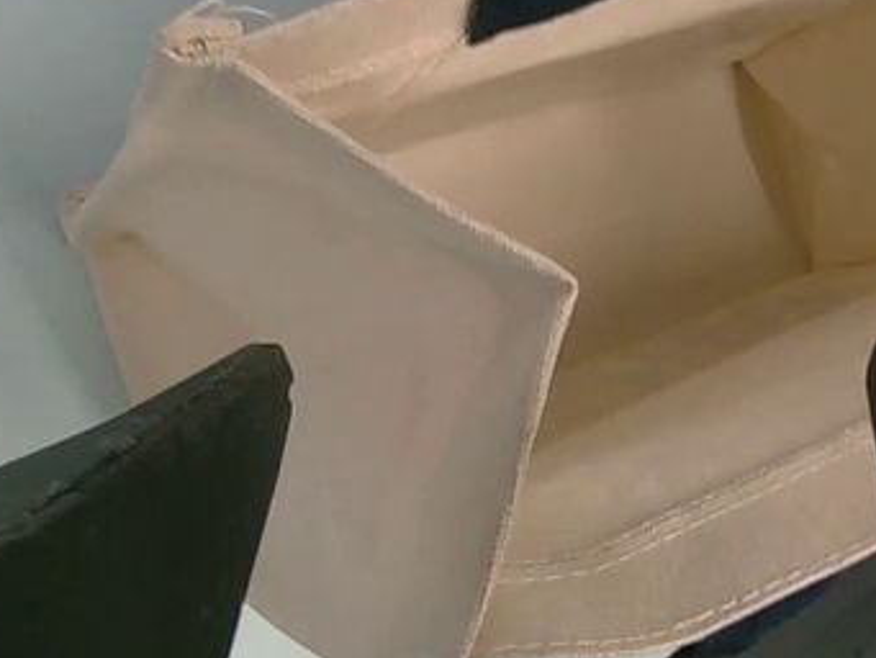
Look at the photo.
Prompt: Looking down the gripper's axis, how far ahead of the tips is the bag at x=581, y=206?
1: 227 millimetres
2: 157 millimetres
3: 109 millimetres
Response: 1

